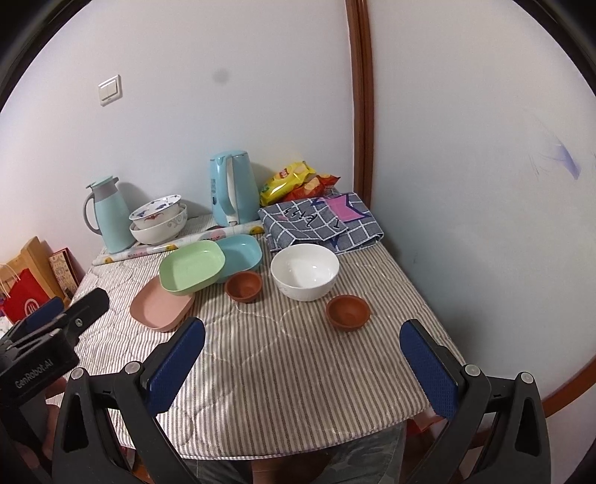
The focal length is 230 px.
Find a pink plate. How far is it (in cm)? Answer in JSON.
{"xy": [156, 308], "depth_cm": 39.9}
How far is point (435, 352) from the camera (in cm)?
7.5
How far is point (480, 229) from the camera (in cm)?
34.2
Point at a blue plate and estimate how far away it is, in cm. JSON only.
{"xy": [243, 252], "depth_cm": 52.8}
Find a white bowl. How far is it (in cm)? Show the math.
Pixel: (305, 271)
Edges: (271, 272), (338, 272)
Size in pixels = 338 - 271 = 67 px
Physical size ≈ 11.9 cm
Depth = focal length * physical size / size in pixels = 230 * 11.9 / 67 = 40.9 cm
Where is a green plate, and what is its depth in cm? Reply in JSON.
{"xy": [191, 267], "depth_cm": 45.1}
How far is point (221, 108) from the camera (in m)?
0.560
